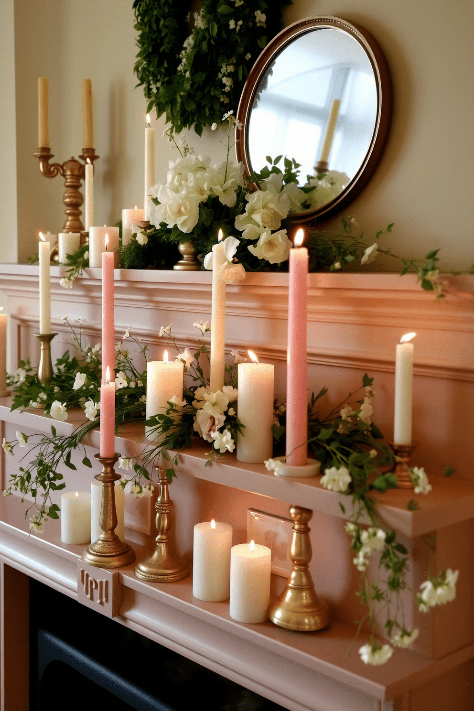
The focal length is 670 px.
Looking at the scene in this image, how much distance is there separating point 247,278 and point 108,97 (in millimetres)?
779

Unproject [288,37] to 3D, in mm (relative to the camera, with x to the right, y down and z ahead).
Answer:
(83, -516, 1087)

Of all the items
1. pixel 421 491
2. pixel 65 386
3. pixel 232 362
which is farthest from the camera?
pixel 65 386

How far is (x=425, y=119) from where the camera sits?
0.94m

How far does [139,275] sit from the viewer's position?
1.16m

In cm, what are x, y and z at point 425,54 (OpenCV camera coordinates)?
(27, -42, 94)

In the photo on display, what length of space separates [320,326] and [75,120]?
978 millimetres

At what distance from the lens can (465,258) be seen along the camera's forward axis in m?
0.91

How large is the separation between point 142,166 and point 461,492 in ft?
3.24

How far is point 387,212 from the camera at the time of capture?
3.29 ft

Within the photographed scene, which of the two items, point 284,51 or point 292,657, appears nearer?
point 292,657

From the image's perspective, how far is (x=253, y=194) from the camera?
39.6 inches

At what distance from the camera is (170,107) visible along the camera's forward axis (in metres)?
1.28

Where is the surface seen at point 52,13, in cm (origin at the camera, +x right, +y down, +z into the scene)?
(-46, -85, 167)

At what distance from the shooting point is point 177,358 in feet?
3.57

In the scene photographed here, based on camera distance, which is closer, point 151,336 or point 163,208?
point 163,208

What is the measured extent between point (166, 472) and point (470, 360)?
0.45 m

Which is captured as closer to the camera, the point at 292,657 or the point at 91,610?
the point at 292,657

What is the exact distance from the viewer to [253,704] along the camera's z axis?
108 centimetres

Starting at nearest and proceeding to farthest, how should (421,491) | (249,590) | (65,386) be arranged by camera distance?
(421,491) < (249,590) < (65,386)

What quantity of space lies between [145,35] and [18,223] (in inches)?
24.1

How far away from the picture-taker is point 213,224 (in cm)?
107

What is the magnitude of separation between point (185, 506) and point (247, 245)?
47 cm
